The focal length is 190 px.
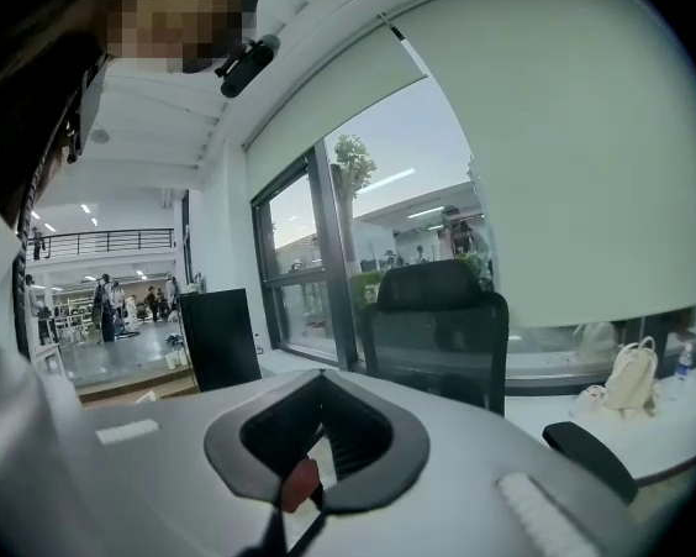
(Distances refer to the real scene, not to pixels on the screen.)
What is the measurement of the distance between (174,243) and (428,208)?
798.0 centimetres

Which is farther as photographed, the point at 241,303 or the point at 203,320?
the point at 241,303

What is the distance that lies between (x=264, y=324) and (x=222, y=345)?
2.562ft

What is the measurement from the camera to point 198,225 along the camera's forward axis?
2.273 m

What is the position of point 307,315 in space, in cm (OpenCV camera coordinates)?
(-32.1, 30.0, 146.1)

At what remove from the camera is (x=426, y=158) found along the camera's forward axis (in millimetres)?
745

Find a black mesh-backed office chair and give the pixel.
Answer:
(436,331)

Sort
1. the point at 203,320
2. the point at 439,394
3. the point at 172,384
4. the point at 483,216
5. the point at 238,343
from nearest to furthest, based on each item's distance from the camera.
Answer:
the point at 439,394, the point at 483,216, the point at 203,320, the point at 238,343, the point at 172,384

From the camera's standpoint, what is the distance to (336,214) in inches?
43.97

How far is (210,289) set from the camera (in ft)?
6.799

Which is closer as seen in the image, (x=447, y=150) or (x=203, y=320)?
(x=447, y=150)

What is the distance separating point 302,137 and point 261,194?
686 mm

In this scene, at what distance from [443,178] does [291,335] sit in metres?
1.633

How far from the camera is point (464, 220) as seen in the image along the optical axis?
2.351 feet

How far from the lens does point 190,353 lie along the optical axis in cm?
75.0

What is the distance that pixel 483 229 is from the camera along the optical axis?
26.34 inches

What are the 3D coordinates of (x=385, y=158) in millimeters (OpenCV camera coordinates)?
(204, -616, 866)

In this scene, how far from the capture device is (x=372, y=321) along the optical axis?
690 mm
